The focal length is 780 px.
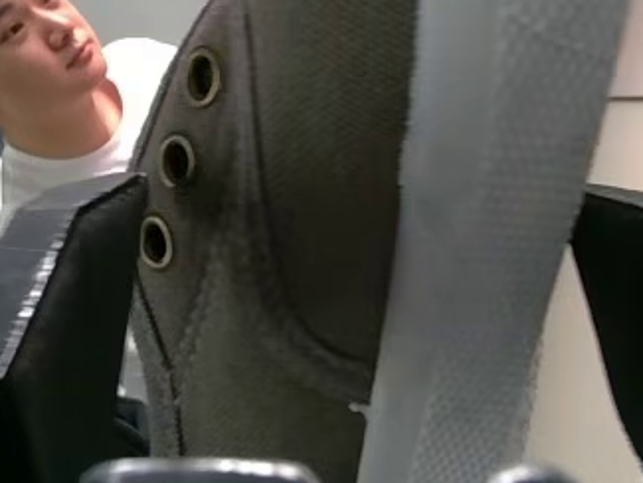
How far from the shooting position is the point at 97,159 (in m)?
0.920

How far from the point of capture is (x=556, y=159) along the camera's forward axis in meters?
0.077

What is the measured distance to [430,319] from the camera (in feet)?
0.294

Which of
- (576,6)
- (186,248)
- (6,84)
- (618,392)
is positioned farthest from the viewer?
(6,84)

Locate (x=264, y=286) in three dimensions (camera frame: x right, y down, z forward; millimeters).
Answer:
(-8, 6, 112)

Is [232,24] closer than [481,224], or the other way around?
[481,224]

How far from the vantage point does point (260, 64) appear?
0.101 metres

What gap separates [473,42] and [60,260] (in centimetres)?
4.2

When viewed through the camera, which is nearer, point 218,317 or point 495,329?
point 495,329

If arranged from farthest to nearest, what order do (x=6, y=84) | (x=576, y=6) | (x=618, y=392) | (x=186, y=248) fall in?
(x=6, y=84) → (x=186, y=248) → (x=618, y=392) → (x=576, y=6)

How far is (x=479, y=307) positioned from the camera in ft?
0.282

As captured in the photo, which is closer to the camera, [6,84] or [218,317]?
[218,317]

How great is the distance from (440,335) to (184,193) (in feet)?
0.142

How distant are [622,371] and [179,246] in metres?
0.062

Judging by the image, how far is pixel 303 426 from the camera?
0.373ft

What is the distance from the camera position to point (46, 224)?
0.076 metres

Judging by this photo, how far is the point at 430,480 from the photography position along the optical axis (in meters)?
0.097

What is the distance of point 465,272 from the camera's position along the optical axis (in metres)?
0.083

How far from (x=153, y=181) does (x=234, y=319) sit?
0.024m

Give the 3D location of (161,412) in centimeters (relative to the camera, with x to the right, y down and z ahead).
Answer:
(-2.7, 2.9, 13.5)

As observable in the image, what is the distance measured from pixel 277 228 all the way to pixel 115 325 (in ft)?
0.095

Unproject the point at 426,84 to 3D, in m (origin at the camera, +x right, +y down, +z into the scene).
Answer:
(0.010, -0.016, 0.077)
